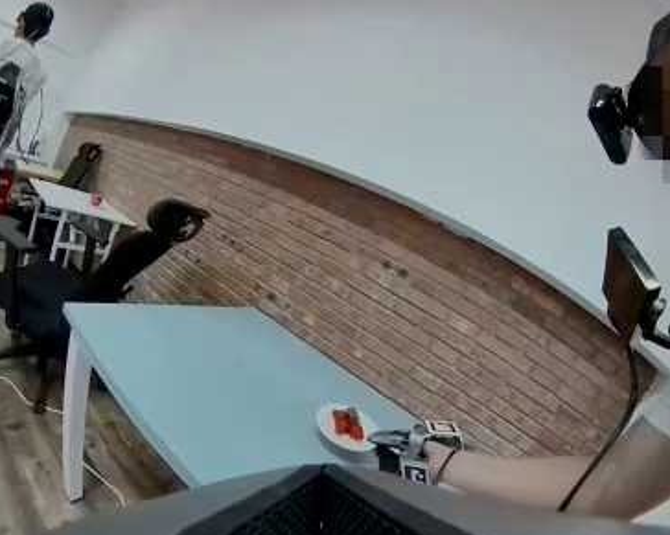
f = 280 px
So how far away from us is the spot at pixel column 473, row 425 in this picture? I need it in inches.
about 34 inches

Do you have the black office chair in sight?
yes

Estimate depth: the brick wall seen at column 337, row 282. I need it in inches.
about 45 inches

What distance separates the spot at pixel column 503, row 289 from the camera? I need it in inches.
about 36 inches

